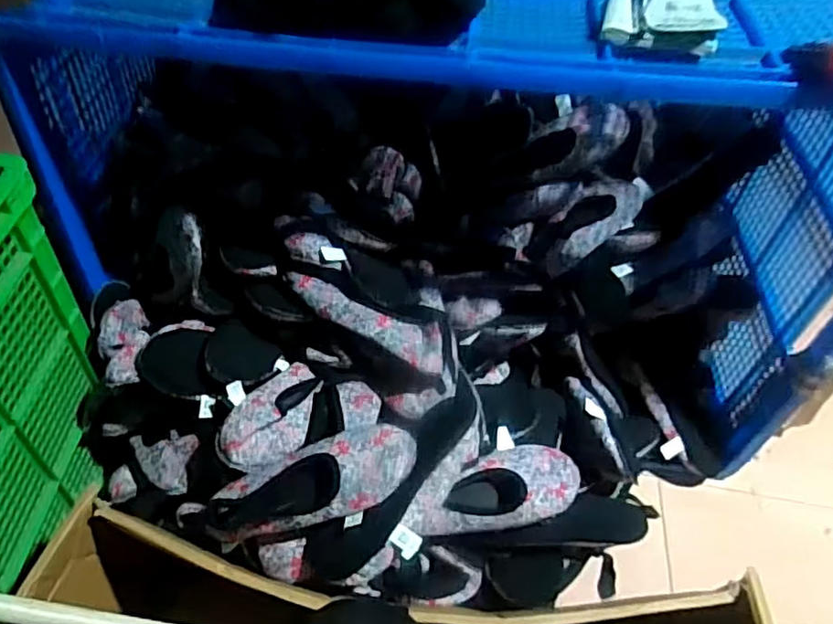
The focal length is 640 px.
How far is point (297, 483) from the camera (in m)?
0.678
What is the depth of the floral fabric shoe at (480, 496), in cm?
72.6
